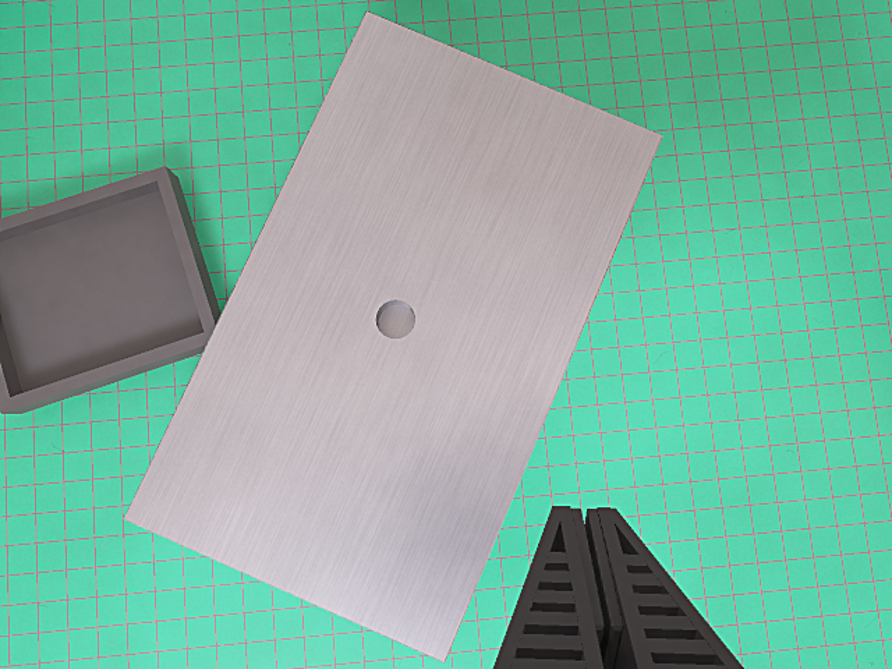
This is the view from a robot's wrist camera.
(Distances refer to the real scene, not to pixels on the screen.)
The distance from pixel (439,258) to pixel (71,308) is 13cm.
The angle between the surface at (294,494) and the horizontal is 0°.
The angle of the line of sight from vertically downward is 6°.
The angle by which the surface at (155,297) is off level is 0°.
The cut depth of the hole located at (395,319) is 1cm.
